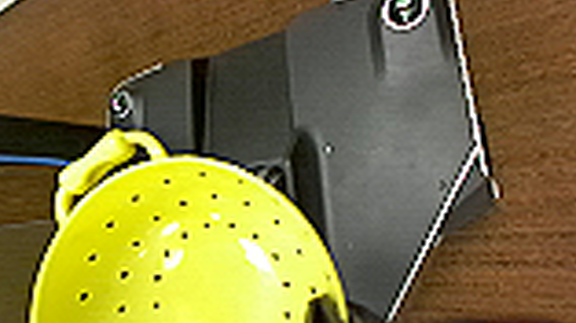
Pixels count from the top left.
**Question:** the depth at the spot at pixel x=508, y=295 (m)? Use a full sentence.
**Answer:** The range from the camera to the spot at pixel x=508, y=295 is 0.598 meters.

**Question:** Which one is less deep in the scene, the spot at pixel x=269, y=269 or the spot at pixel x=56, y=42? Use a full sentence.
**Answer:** Between the spot at pixel x=269, y=269 and the spot at pixel x=56, y=42, the lens is nearest to the spot at pixel x=269, y=269.

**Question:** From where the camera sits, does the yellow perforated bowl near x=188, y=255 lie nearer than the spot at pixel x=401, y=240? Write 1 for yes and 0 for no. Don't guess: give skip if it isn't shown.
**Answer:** 1

